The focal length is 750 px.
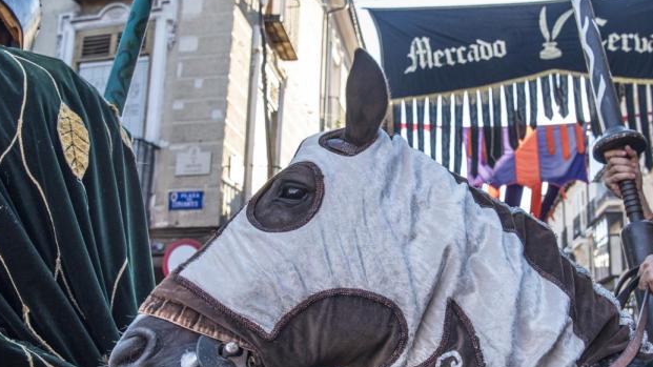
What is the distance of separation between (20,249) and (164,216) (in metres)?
9.23

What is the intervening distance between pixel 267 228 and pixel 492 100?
16.1 ft

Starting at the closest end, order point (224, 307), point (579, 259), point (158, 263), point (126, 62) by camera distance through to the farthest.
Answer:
point (224, 307) < point (126, 62) < point (158, 263) < point (579, 259)

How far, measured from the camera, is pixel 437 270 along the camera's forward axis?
147 centimetres

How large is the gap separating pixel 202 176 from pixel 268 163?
0.95 metres

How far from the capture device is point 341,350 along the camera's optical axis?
1.46 meters

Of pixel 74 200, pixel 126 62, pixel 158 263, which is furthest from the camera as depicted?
pixel 158 263

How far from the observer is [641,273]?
2.06 meters

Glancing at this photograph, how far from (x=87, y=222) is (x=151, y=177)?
9.05m

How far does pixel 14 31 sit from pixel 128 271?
936mm

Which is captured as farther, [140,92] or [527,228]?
[140,92]

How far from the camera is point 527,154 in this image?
6.54 metres

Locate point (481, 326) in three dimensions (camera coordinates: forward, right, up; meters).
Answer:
(1.46, 0.31, -0.28)

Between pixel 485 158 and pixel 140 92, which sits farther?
pixel 140 92

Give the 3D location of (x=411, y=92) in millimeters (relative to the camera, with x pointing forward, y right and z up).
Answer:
(6119, 698, 747)

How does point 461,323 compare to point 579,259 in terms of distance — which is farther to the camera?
point 579,259

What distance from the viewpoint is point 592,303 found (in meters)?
1.57

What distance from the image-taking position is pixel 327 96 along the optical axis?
17628 millimetres

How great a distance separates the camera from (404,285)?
1.45m

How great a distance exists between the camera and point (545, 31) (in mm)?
6313

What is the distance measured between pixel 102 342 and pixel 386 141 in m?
0.84

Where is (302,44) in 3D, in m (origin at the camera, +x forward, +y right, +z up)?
(15.29, -0.47, 2.79)

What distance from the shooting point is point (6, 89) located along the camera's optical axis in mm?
1975
